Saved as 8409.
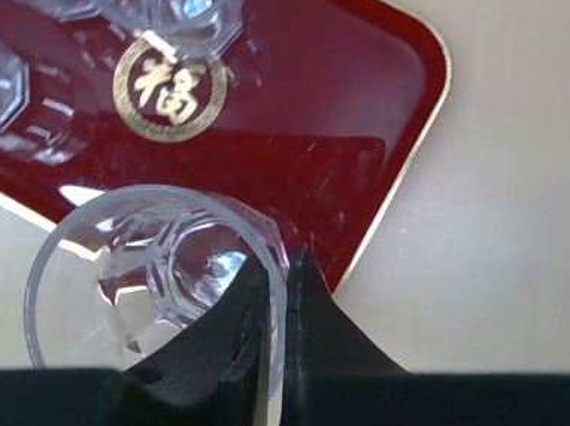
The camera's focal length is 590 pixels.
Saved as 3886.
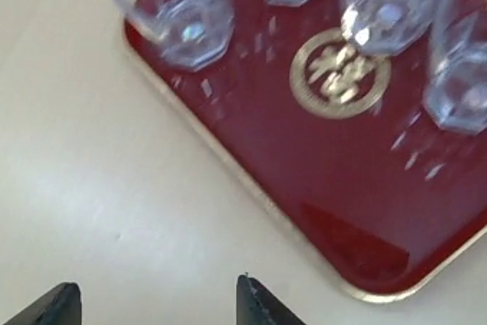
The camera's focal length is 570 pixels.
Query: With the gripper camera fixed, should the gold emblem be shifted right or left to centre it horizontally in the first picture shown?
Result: Right
